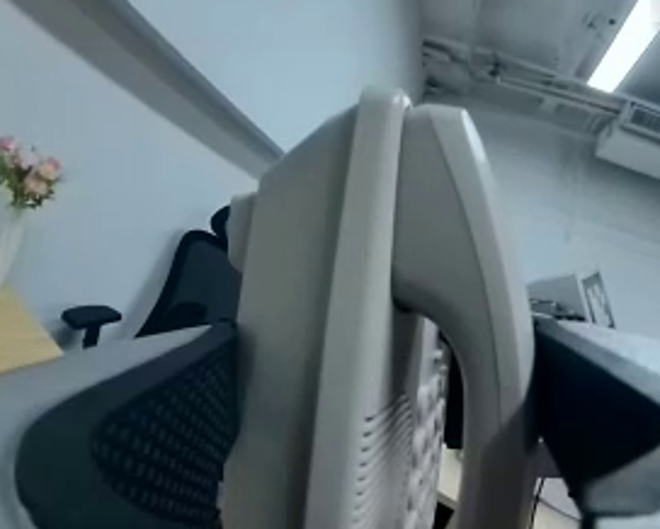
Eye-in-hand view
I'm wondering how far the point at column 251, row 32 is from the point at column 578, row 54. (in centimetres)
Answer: ~249.2 centimetres
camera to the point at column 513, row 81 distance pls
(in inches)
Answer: ~99.4 inches
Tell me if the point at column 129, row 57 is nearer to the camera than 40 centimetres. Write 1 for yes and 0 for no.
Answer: 0
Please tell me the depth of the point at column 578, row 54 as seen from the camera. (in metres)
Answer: ~2.038 metres
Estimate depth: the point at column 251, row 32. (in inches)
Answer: ~41.9 inches
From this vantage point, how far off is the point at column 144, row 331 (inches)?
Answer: ~54.6 inches
